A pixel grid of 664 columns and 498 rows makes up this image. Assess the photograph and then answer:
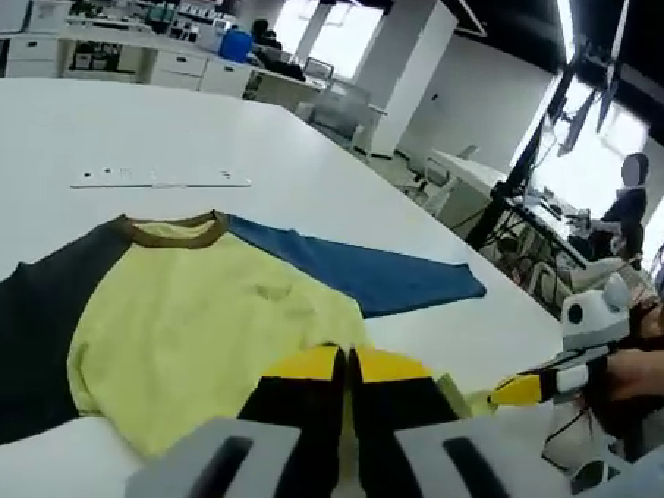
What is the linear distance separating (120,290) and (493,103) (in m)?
5.05

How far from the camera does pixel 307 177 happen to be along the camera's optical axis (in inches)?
23.92

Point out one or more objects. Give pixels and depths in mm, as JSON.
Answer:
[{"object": "thin pale strip", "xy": [163, 185], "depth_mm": 381}, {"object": "olive collar", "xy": [170, 229], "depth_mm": 313}, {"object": "blue sleeve", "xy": [365, 280], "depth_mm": 400}]

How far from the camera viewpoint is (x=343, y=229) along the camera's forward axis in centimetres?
49.6

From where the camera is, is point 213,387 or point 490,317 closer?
point 213,387

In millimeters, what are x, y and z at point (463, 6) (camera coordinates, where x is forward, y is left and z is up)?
(2915, -1773, 3214)

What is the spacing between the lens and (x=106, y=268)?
0.23m

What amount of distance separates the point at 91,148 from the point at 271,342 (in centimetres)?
41.6

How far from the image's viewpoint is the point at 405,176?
4009 mm

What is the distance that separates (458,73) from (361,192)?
4.80 m

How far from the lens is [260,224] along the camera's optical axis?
1.318ft

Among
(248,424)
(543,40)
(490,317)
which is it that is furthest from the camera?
(543,40)

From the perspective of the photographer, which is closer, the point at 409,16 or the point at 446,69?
the point at 409,16

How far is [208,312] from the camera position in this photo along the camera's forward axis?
260 millimetres

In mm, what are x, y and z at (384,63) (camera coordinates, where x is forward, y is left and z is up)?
(3754, -737, 2599)

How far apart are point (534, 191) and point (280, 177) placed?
0.66 m

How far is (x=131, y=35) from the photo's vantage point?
1.72m

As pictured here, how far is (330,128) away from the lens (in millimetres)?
2644
